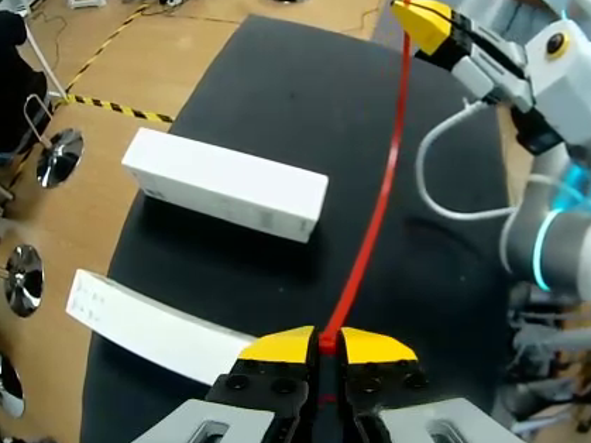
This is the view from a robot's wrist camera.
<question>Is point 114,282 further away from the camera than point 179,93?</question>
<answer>no</answer>
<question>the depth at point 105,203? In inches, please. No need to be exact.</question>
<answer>Approximately 49 inches.</answer>
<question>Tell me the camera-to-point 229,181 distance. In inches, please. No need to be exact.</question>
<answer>Looks like 14 inches.</answer>
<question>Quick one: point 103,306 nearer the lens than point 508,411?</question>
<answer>yes</answer>
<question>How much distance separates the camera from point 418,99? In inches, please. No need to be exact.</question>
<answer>That's 23 inches.</answer>
